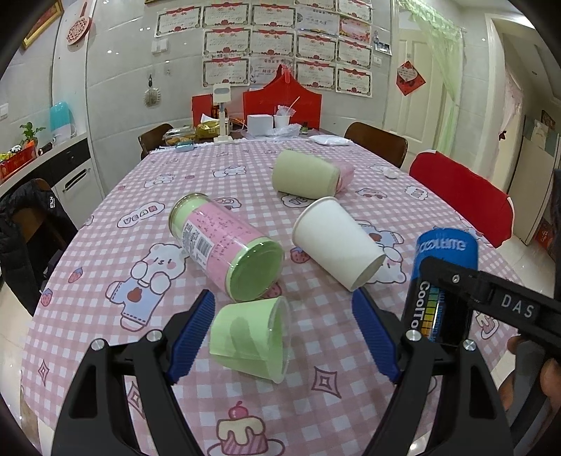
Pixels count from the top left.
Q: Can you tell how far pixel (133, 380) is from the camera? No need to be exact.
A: 118mm
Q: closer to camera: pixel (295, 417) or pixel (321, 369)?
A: pixel (295, 417)
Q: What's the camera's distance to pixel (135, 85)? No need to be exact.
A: 821mm
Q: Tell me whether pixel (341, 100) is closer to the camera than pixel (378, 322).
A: no
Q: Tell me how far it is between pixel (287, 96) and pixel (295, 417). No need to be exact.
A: 1154mm
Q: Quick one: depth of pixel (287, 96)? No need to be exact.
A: 927mm
